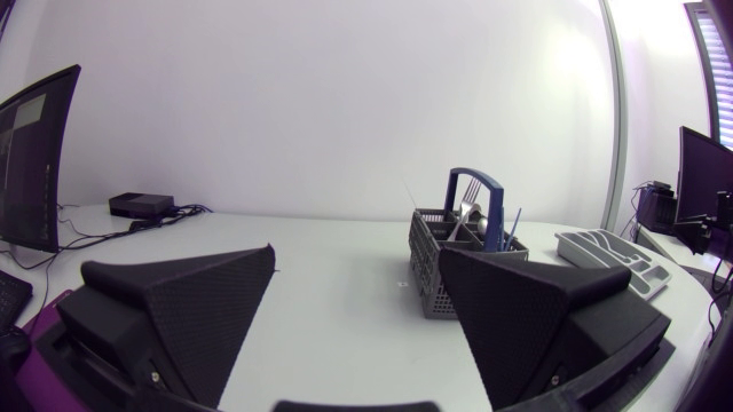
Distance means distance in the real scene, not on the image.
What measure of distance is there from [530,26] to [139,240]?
1.53 m

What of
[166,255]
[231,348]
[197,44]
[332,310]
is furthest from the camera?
[197,44]

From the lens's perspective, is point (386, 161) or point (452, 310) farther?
point (386, 161)

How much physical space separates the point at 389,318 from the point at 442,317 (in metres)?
0.08

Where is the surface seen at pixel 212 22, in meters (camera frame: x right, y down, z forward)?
(-0.488, -0.561, 0.655)

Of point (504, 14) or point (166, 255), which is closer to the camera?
point (166, 255)

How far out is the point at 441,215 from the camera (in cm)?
54.3

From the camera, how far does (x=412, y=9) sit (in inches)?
27.93

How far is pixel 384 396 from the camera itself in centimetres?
20.7

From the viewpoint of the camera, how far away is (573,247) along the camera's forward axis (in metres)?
0.48

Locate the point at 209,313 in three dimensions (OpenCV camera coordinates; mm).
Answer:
(-40, 34, 57)

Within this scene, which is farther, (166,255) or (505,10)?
(505,10)

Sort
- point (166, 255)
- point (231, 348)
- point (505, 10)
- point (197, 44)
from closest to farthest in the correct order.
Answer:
point (231, 348) → point (166, 255) → point (197, 44) → point (505, 10)

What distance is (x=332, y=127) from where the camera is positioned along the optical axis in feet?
2.51

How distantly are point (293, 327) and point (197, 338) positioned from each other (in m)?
0.31

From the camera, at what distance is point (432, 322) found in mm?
339

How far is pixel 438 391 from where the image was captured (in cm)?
20.8

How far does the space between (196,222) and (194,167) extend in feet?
0.65

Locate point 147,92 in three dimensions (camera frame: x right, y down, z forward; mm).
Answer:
(-759, -345, 672)

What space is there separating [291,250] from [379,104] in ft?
1.62

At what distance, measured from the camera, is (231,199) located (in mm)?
778

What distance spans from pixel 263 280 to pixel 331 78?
29.23 inches

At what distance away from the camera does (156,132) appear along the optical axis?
0.70m
